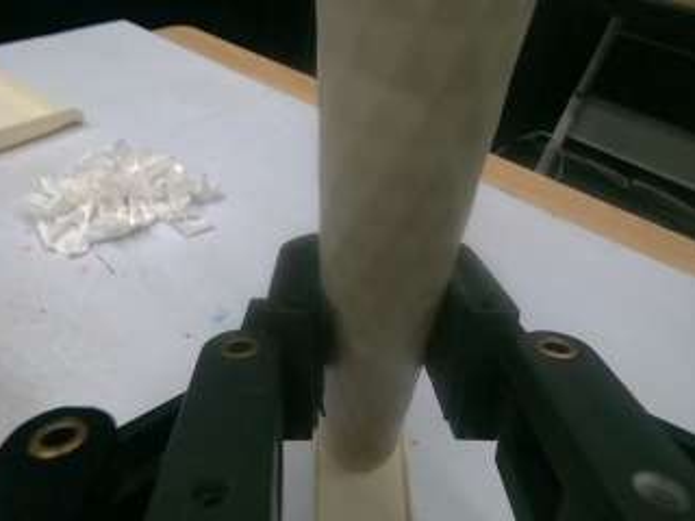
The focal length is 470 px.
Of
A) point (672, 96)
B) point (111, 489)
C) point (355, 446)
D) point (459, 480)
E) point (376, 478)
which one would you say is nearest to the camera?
point (111, 489)

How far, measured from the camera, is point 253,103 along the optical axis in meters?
0.492

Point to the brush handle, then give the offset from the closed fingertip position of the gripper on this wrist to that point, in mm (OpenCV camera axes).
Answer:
[407, 196], offset (3, -16, -45)

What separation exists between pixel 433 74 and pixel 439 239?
0.088ft

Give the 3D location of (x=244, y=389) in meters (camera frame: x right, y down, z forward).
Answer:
(-0.014, 0.017, 0.062)

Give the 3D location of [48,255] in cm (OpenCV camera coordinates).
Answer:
(-19.2, -0.4, 29.6)

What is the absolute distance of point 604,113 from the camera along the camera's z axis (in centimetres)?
149.0

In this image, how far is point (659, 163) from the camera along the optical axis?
148.2cm

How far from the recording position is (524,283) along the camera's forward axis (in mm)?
343

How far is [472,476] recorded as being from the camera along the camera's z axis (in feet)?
0.757

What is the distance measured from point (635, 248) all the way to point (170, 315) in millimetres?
392

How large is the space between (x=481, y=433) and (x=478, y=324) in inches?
0.82

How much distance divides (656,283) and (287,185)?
11.72 inches

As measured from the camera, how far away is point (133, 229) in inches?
12.72

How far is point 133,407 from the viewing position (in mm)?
230

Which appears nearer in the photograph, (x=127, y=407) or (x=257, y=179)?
(x=127, y=407)

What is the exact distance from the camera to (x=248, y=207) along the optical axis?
1.185 ft

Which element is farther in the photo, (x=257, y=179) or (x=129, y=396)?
(x=257, y=179)
